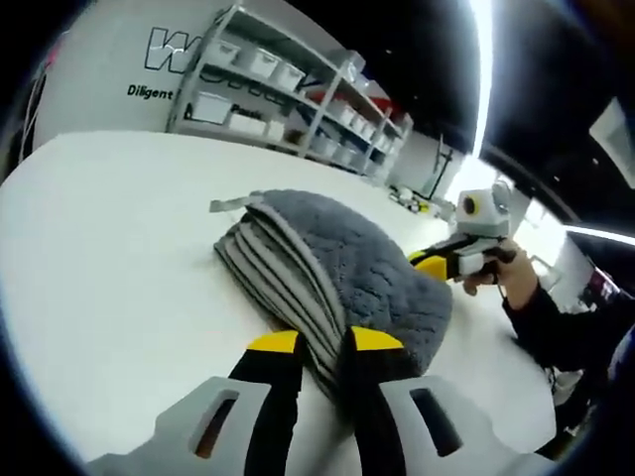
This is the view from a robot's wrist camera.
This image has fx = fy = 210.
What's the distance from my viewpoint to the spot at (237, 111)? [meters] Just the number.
2.05
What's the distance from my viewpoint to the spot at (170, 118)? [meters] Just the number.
1.54
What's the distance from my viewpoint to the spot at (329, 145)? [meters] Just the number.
3.11
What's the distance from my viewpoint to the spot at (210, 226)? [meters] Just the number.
0.21
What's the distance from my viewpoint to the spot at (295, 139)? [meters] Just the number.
2.95
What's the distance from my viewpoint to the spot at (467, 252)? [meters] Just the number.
0.22
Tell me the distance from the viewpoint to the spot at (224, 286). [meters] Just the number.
0.15
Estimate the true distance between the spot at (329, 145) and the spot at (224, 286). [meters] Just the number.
3.32
